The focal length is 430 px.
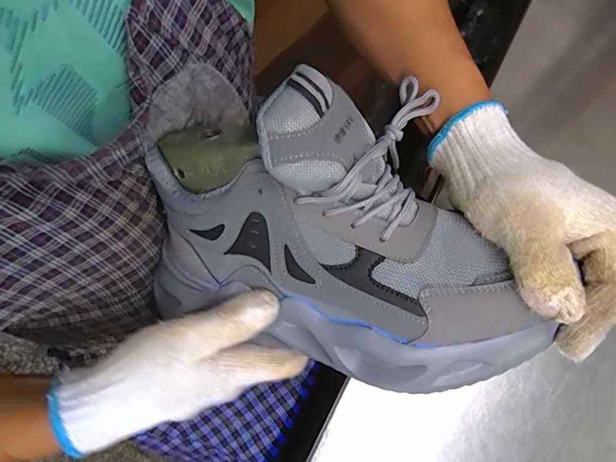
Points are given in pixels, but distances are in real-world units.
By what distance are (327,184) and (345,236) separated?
3.6 cm

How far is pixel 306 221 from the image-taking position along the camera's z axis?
263 mm

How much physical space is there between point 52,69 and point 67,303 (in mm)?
175

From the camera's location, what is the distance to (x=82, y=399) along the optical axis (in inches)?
10.79

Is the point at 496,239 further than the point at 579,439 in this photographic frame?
No

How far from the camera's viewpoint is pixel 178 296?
32.8 cm

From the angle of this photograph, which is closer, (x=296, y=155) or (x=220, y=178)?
(x=296, y=155)

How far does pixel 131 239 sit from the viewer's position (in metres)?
0.306

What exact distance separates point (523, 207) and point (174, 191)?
22.1cm

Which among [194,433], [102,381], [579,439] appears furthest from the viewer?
[194,433]

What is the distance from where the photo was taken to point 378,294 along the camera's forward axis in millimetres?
251

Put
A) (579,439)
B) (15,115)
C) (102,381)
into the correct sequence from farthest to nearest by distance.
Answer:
(579,439) > (102,381) > (15,115)

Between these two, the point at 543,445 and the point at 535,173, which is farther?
the point at 543,445

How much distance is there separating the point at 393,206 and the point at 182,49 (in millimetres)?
155

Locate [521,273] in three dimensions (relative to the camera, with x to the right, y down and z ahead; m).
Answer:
(0.112, 0.022, 0.216)

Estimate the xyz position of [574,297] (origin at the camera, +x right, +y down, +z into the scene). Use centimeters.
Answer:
(13.6, 3.4, 20.8)

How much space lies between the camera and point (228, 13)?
283 mm

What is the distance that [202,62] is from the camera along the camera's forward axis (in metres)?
0.278

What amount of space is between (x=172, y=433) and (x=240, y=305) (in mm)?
261

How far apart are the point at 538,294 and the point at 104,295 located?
297mm

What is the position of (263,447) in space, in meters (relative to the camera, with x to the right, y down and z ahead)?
(-0.046, 0.228, 0.453)

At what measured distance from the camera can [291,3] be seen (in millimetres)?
820

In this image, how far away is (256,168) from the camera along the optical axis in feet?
0.843
